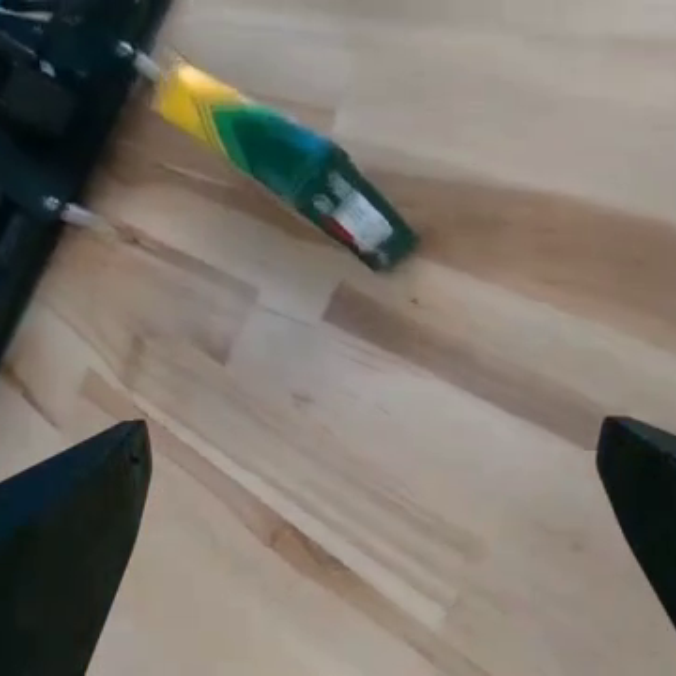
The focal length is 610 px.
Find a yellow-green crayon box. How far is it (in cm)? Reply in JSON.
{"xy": [284, 158], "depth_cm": 21.8}
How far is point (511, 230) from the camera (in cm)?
25.0
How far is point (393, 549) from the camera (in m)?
0.247
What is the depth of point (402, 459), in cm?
25.3
